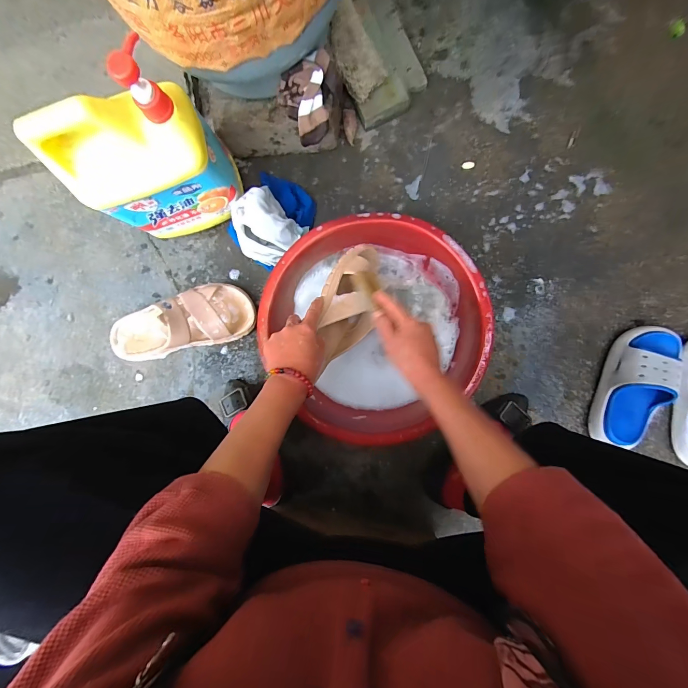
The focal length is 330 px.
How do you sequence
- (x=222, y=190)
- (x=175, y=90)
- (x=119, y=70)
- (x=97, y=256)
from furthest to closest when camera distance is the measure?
(x=97, y=256)
(x=222, y=190)
(x=175, y=90)
(x=119, y=70)

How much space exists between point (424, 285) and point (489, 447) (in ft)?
1.155

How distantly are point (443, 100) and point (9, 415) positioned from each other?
106.7cm

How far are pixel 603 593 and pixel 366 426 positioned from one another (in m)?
0.361

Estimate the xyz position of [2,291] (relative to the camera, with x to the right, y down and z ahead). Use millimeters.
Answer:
(-706, -109, 680)

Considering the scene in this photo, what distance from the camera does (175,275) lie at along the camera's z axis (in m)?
0.676

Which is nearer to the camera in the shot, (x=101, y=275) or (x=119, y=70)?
(x=119, y=70)

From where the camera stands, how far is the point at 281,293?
56.6 centimetres

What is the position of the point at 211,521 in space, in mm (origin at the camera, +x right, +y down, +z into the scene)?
(-115, 154, 283)

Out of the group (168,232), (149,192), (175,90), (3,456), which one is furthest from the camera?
(168,232)

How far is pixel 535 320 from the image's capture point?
1.994ft

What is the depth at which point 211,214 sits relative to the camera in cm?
58.6

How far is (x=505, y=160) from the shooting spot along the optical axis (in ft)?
2.019

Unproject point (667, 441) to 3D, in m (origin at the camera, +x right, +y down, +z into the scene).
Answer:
(0.570, 0.172, 0.580)

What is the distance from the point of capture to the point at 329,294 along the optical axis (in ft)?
1.709

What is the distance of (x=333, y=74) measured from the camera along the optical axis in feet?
1.630

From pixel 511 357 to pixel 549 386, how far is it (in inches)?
3.25

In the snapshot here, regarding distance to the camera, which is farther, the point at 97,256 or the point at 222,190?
the point at 97,256

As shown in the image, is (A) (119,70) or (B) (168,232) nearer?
(A) (119,70)

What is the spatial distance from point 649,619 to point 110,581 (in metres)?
0.342

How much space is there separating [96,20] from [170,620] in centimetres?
92.6

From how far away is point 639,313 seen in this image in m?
0.592

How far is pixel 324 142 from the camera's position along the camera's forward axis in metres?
0.604
